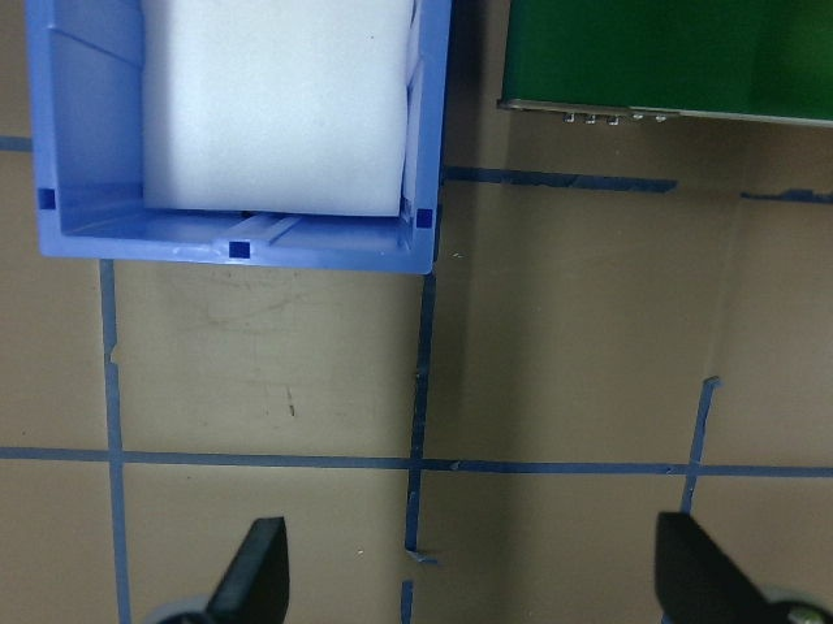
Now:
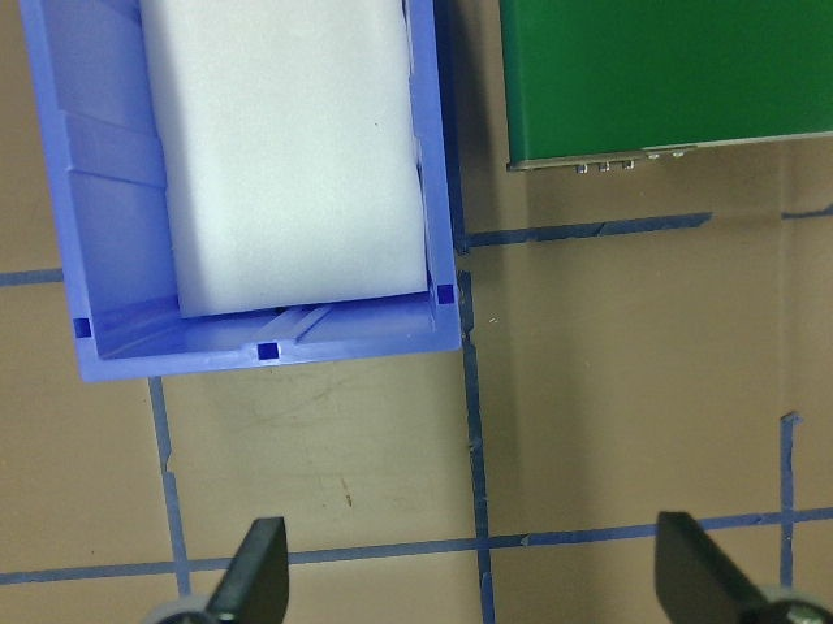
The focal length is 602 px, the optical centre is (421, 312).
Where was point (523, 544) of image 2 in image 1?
[453, 468]
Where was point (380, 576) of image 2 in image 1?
[314, 485]
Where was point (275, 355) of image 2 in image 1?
[246, 255]
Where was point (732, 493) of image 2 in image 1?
[648, 444]
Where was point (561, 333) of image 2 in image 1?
[520, 276]
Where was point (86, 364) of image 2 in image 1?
[46, 238]
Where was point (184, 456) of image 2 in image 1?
[130, 349]
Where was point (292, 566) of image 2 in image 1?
[227, 467]
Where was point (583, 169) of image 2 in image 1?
[570, 118]
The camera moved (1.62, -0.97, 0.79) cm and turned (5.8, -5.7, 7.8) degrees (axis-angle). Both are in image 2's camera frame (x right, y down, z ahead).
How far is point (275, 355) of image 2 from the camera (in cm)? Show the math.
Same point in image 1: (246, 255)
Lens distortion: small
Without the rotation = (246, 255) rotated by (-5.8, 5.7, -7.8) degrees = (308, 336)
Parallax in x = 308 − 275 = 33 px
Pixels from centre = 308 − 421 = -113 px
Depth = (focal length × move right − pixels from centre × move ahead) / parallax = (602 × 1.62 − (-113) × 0.79) / 33 = (975.24 − (-89.27)) / 33 = 1064.51 / 33 = 32.3 cm
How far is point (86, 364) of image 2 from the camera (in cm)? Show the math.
Same point in image 1: (46, 238)
Lens distortion: small
Without the rotation = (46, 238) rotated by (-5.8, 5.7, -7.8) degrees = (123, 346)
Parallax in x = 123 − 86 = 37 px
Pixels from centre = 123 − 421 = -298 px
Depth = (focal length × move right − pixels from centre × move ahead) / parallax = (602 × 1.62 − (-298) × 0.79) / 37 = (975.24 − (-235.42)) / 37 = 1210.66 / 37 = 32.7 cm
